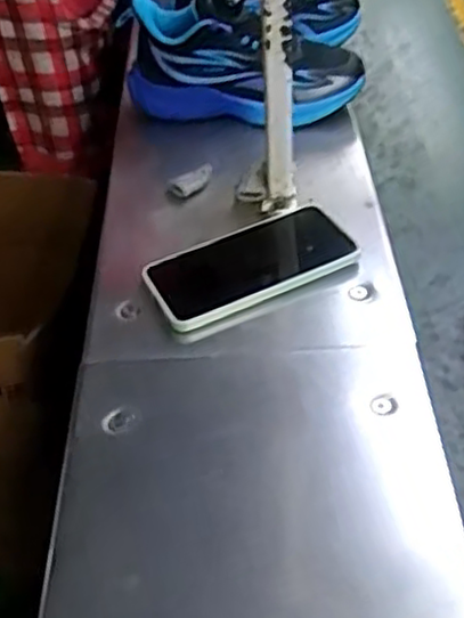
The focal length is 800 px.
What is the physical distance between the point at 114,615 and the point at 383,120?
0.561m

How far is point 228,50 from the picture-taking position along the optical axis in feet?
2.417

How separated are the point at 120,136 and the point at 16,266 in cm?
51.1

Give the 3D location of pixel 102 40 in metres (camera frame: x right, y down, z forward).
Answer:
(-0.179, -0.370, 1.081)

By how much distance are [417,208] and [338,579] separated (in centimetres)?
37.4

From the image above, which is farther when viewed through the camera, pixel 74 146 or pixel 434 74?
pixel 74 146

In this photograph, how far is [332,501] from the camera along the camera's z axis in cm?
47.5

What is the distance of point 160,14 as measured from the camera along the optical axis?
0.767 m

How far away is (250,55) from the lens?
2.407ft

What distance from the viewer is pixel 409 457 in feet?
1.646

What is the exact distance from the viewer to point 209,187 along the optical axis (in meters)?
0.692

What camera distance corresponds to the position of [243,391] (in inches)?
21.06

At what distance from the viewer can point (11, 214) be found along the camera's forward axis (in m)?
1.164

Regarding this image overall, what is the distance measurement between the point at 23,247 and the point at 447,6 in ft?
2.272

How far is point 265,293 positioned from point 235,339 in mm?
43

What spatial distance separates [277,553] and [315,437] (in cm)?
8.4

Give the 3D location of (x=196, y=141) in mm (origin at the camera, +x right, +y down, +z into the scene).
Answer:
(-34, -159, 751)

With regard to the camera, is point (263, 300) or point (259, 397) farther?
point (263, 300)

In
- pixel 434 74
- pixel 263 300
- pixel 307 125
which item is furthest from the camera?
pixel 434 74

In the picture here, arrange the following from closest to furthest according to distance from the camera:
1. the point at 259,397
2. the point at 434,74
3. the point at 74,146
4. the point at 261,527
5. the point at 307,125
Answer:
the point at 261,527
the point at 259,397
the point at 307,125
the point at 434,74
the point at 74,146

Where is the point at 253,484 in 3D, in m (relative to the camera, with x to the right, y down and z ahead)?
(0.013, 0.104, 0.483)

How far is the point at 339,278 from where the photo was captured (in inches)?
24.08

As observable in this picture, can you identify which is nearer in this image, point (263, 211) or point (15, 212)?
point (263, 211)
